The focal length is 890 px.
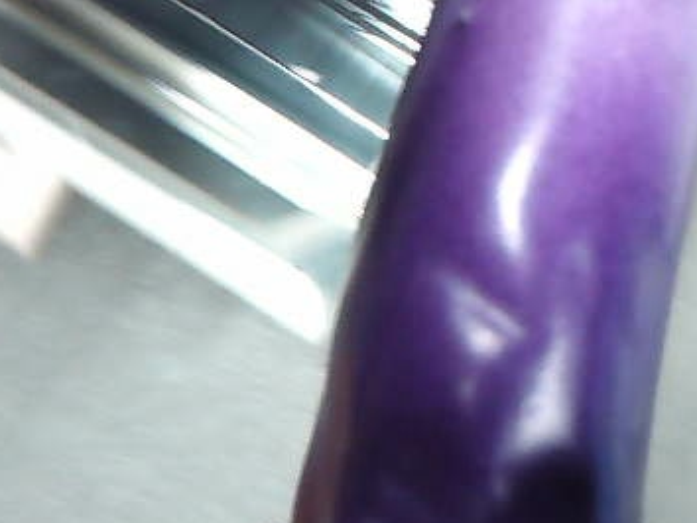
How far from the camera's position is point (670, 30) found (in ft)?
0.31

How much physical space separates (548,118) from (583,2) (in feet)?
0.04

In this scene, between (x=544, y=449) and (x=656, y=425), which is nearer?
(x=544, y=449)

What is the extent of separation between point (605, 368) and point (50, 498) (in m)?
0.32

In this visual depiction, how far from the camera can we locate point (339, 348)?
0.302 feet

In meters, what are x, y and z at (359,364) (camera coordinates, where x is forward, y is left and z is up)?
(0.088, -0.001, -0.010)

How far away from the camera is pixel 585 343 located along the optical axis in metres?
0.09

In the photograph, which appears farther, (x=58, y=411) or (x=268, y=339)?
(x=268, y=339)

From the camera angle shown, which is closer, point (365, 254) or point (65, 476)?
point (365, 254)

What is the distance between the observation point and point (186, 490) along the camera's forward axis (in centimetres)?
36.9

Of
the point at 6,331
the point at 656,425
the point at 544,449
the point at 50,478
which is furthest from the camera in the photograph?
the point at 656,425

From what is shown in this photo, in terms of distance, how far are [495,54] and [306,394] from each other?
1.039ft

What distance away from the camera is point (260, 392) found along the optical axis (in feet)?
1.29

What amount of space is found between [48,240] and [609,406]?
0.36 m

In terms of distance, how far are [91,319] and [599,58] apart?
0.34 m

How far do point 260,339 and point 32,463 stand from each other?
105mm

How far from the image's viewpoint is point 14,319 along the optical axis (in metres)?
0.39

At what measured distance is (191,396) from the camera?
38.8 cm

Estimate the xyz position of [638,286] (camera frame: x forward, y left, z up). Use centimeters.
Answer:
(8.9, -3.0, -0.2)

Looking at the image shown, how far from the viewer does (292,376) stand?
1.312 feet

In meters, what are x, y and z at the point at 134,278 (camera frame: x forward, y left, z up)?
(0.409, 0.094, -0.008)

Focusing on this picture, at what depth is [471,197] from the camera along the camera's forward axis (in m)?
0.09

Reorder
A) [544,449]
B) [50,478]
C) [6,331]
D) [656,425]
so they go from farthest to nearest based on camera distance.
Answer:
[656,425] → [6,331] → [50,478] → [544,449]
